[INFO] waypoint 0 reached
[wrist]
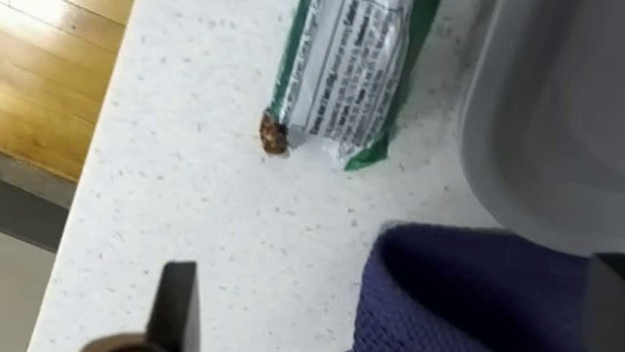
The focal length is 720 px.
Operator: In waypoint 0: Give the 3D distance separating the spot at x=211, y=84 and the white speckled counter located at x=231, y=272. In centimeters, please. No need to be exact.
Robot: 10 cm
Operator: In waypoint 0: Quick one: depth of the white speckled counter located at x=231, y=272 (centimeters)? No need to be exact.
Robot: 32 cm
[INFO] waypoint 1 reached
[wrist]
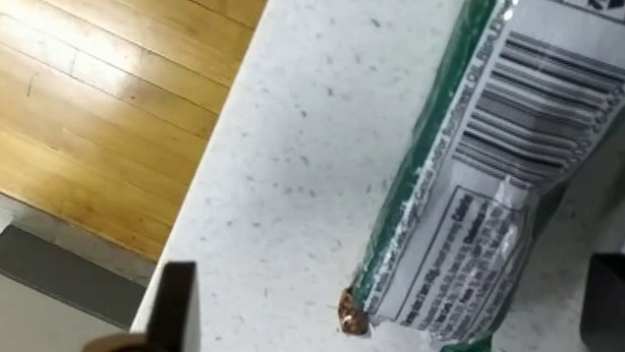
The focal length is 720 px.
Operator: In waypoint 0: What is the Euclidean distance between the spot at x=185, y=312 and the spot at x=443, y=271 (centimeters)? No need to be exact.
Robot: 18 cm
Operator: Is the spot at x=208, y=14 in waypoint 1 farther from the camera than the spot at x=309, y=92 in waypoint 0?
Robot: Yes
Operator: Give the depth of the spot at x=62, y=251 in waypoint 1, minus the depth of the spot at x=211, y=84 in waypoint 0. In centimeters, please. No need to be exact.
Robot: 121 cm
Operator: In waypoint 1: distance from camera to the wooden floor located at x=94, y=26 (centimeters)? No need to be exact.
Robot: 118 cm
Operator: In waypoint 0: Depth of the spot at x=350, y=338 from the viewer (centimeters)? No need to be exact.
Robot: 34 cm
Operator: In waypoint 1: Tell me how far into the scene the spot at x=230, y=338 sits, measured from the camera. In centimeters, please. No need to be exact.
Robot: 25 cm
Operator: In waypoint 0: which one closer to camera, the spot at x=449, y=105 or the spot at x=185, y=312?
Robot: The spot at x=185, y=312
